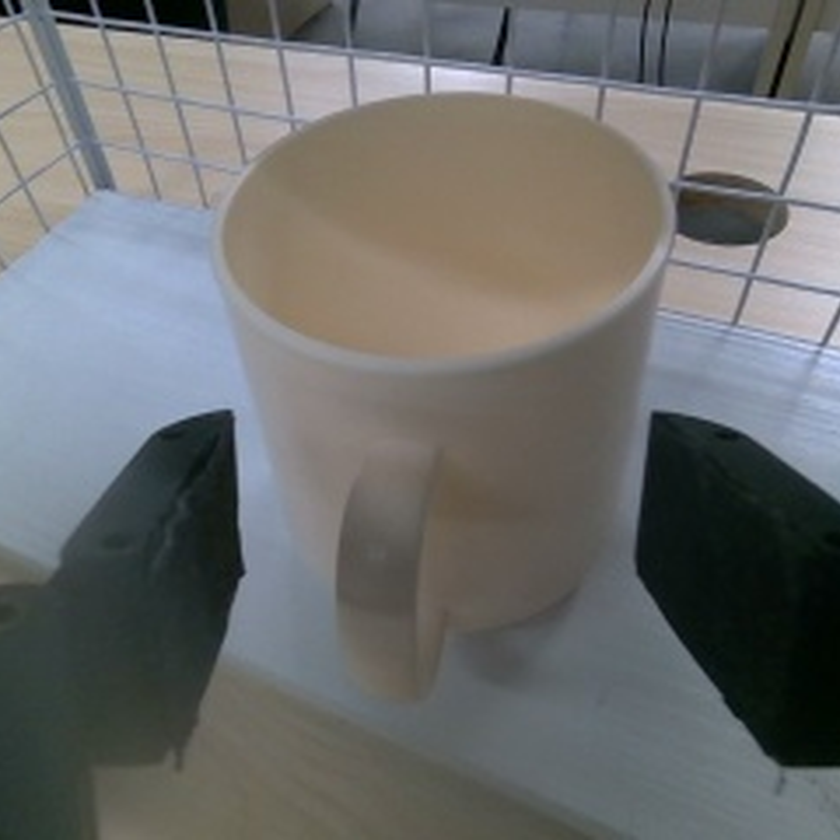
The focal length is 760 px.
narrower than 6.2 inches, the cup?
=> yep
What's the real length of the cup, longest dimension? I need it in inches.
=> About 4.4 inches.
